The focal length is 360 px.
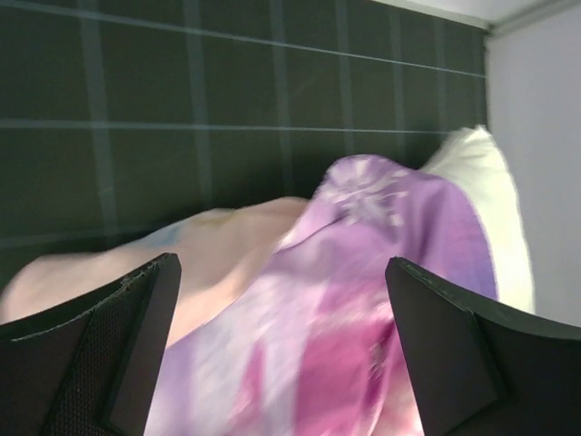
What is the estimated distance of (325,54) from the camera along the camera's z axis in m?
0.49

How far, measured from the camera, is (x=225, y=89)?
0.42m

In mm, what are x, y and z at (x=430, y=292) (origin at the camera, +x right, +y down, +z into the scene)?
(41, 21, 104)

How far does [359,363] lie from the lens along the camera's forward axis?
0.29 metres

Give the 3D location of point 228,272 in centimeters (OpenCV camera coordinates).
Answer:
(-4.9, 4.1, 27.9)

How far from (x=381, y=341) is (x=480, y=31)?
0.65m

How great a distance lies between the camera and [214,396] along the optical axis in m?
0.25

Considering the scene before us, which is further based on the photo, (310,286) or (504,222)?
(504,222)

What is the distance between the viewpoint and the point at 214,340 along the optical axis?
25.8 centimetres

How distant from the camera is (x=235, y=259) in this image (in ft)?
0.97

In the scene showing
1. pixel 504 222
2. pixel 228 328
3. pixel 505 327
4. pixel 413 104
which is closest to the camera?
pixel 505 327

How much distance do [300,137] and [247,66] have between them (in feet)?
0.36

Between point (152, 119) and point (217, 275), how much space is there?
0.675 feet

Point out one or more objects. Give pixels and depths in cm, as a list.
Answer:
- pillow (481,200): 43.9 cm
- pillowcase (363,300): 31.3 cm

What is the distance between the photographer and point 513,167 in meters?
0.71

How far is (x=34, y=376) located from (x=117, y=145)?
1.140ft

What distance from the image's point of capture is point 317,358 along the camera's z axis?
0.28 m

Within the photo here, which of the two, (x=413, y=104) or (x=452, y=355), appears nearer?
(x=452, y=355)
